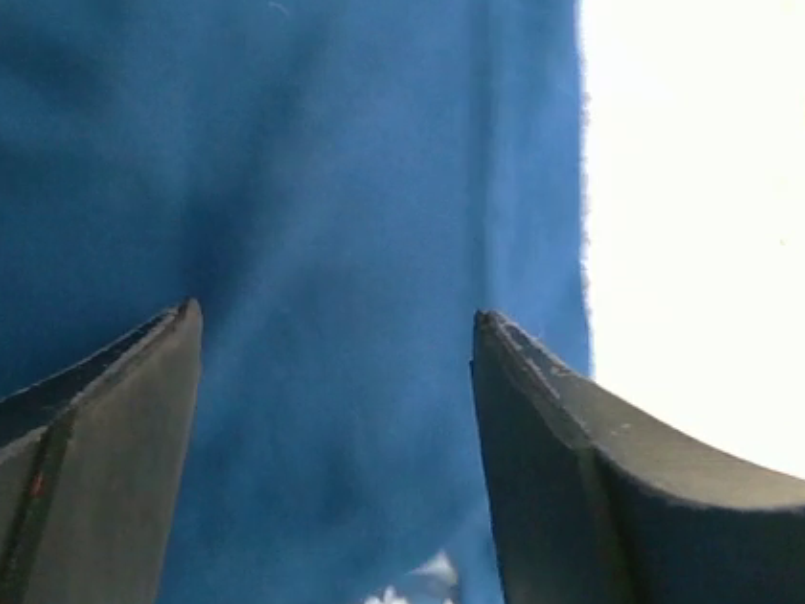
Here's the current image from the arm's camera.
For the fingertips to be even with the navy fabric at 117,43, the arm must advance 4.2 centimeters.
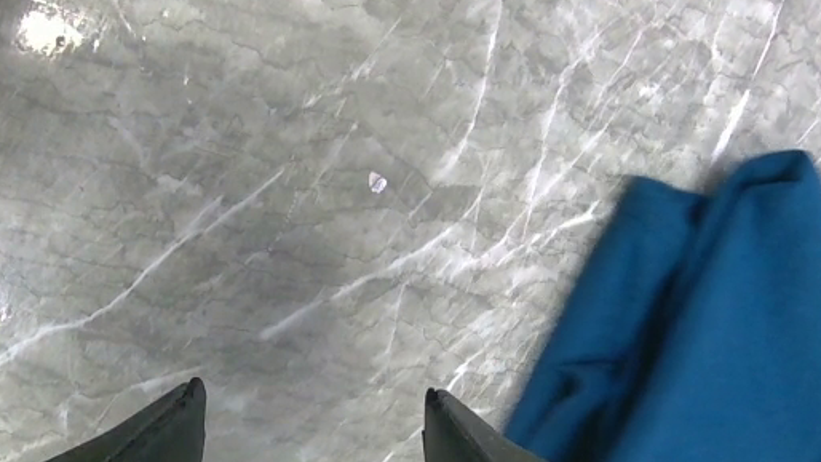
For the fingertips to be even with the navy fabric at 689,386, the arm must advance 7.3 centimeters.
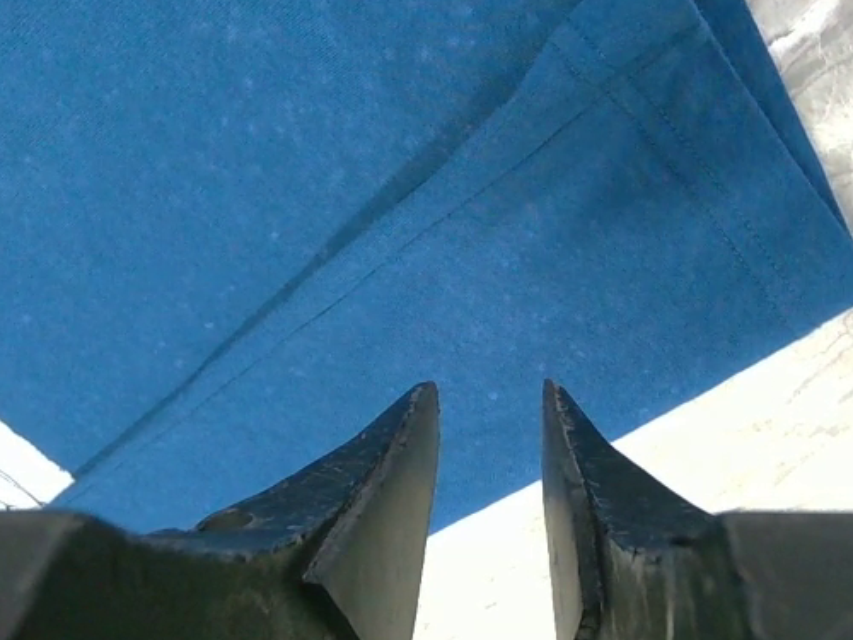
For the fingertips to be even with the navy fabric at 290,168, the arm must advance 6.9 centimeters.
